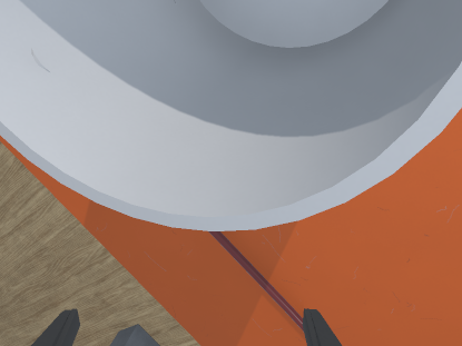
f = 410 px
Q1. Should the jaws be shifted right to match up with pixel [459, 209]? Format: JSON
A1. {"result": true}

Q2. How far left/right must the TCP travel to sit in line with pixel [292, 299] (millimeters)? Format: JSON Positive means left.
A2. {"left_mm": -47}

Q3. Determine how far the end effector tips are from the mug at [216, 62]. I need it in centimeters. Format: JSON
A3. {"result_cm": 7.7}

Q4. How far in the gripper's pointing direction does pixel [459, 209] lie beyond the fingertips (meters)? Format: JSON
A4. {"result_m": 0.053}

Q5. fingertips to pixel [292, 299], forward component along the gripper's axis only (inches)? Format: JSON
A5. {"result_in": 3.3}

